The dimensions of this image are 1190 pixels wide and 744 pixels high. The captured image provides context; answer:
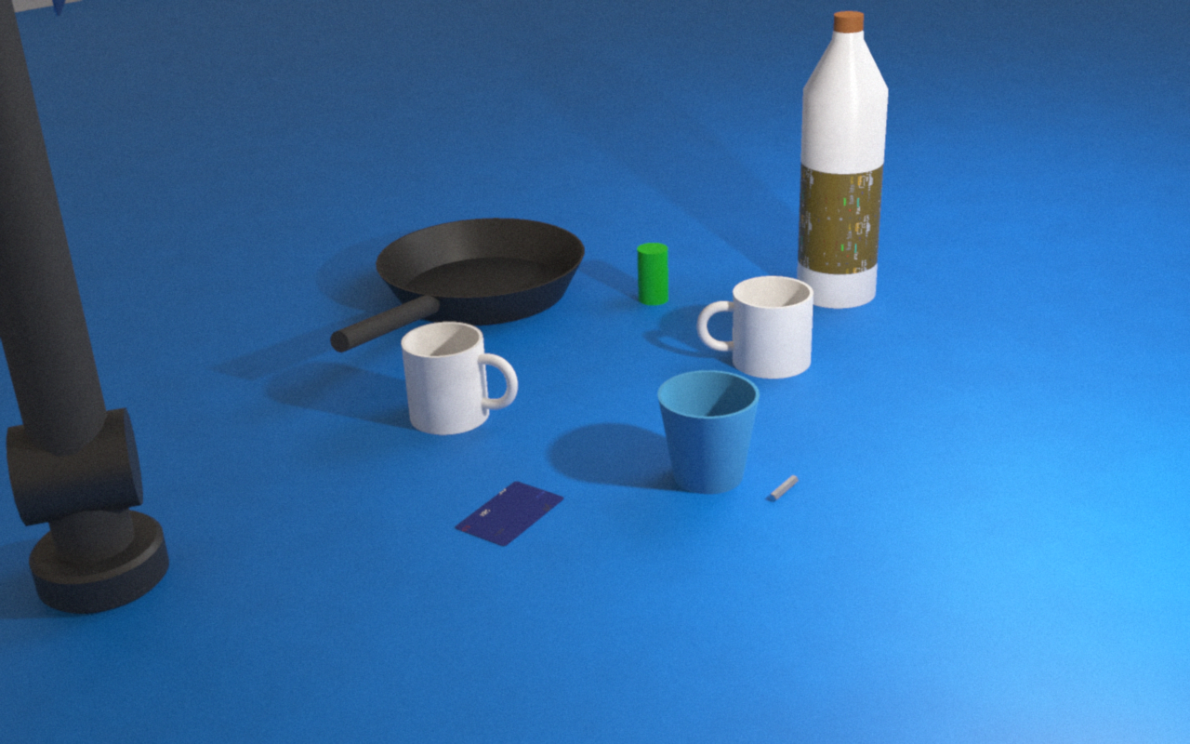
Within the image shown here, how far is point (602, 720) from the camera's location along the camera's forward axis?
35.69 inches

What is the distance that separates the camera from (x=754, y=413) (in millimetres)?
1131

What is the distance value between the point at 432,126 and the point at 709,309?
3.153 feet

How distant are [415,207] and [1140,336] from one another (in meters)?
0.94

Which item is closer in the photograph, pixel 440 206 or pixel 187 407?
pixel 187 407

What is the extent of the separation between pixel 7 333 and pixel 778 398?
27.22 inches

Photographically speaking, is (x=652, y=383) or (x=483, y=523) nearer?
(x=483, y=523)

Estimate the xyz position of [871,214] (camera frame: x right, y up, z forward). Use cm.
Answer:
(29.7, 16.9, 144.1)

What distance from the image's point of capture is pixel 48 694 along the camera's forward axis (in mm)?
953

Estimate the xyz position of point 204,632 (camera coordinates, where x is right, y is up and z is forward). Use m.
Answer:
(-0.294, -0.196, 1.008)

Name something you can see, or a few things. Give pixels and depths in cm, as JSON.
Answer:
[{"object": "cylinder", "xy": [653, 273], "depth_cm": 148.7}]

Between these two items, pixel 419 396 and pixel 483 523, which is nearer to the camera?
pixel 483 523

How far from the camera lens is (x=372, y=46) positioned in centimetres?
266.5

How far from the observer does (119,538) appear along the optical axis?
104.3 cm

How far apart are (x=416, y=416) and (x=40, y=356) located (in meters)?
0.39

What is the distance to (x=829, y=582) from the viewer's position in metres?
1.03

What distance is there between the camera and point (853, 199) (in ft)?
4.67

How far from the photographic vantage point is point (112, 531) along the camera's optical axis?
103.6 centimetres
